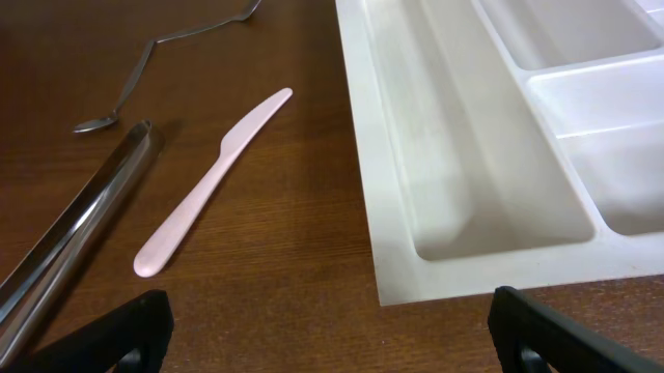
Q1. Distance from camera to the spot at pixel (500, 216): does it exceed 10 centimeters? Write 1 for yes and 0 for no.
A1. 1

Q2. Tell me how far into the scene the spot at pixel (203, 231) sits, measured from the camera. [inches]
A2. It's about 8.8 inches away.

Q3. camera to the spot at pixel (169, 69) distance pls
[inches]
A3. 12.8 inches or so.

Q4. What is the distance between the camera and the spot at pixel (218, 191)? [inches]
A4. About 9.4 inches.

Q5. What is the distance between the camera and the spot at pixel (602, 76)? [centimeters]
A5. Estimated at 18.3 centimeters.

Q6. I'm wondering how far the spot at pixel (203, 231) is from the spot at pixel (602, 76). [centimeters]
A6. My estimate is 25.4 centimeters.

